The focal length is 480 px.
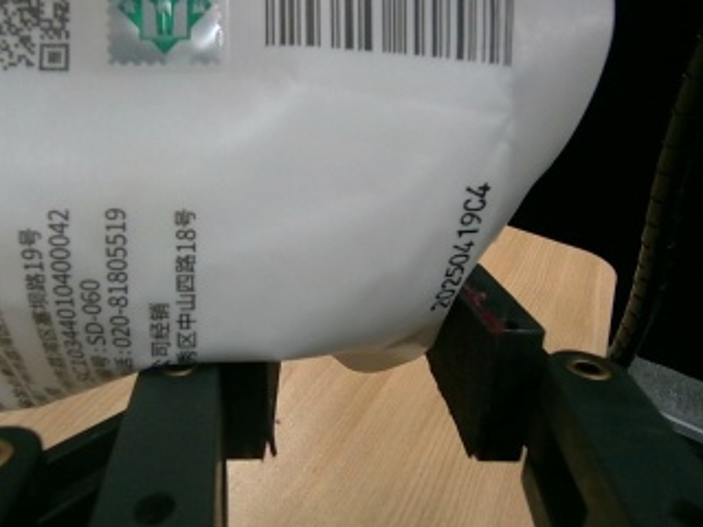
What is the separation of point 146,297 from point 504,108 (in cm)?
5.5

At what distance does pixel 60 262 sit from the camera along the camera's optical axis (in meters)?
0.058

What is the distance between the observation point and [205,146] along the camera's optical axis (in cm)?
5.9

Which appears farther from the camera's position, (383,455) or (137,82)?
(383,455)

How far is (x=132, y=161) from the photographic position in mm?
58

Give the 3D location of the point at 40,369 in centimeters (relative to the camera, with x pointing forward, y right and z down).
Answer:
(6.6, -4.6, 1.6)

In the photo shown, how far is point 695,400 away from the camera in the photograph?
3.787 feet

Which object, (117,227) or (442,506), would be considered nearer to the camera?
(117,227)

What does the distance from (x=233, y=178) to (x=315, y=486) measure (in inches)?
6.14

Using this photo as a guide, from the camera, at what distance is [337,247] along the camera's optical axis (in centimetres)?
6.6

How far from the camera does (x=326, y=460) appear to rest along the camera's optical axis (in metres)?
0.193

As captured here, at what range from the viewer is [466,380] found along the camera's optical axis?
0.273ft

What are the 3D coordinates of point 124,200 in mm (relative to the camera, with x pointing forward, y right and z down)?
(58, -29, -8)

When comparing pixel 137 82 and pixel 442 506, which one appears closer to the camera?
pixel 137 82

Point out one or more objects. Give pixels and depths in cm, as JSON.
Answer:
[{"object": "pouch", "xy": [227, 165], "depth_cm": 6.0}]

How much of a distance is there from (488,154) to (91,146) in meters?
0.053

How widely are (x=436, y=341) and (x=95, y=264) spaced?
0.199ft

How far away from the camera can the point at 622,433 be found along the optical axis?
61mm
